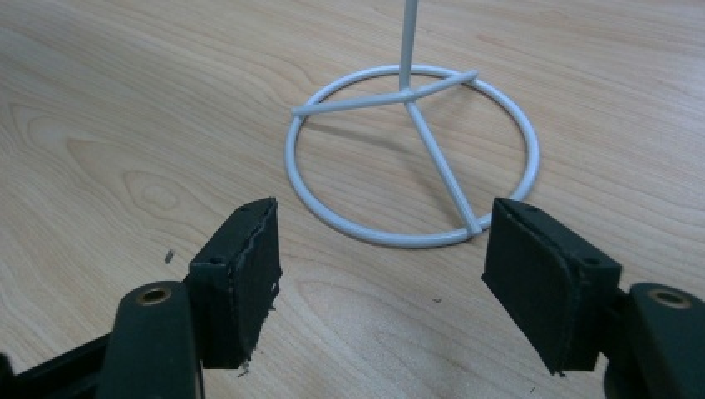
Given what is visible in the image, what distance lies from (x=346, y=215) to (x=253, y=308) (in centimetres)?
10.0

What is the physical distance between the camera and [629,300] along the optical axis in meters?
0.07

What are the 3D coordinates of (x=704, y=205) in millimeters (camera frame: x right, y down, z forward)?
(162, 3, 166)

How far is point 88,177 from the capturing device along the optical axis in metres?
0.20

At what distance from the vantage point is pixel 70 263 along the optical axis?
16.8 centimetres

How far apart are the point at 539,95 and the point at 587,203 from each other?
8.1 cm

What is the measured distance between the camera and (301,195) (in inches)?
7.06

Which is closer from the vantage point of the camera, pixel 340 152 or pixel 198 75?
pixel 340 152

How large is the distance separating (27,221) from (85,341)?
85 mm

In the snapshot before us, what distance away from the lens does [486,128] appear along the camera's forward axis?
204 mm

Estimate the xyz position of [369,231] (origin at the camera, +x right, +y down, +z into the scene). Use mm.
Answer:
(8, 15, 164)

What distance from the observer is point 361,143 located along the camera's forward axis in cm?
20.3

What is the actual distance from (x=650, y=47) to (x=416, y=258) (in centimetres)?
23.0

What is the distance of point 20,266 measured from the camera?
16.9 centimetres

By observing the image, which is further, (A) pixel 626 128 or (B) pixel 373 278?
(A) pixel 626 128

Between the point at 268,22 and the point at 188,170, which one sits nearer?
the point at 188,170

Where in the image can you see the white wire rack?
(413, 157)

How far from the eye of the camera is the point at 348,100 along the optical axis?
19.7 cm
